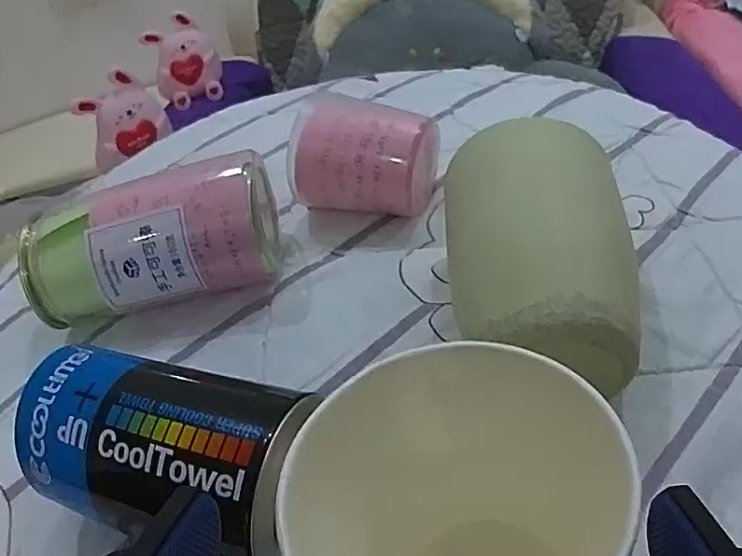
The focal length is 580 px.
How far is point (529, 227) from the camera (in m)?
0.193
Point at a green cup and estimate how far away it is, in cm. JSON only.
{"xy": [535, 241], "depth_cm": 19.0}
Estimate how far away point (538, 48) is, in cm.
83.5
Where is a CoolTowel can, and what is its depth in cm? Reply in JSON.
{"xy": [145, 437], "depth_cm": 15.4}
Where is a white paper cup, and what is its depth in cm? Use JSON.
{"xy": [456, 508], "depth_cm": 15.0}
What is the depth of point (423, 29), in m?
0.803
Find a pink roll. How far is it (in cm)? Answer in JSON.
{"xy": [364, 157], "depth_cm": 28.0}
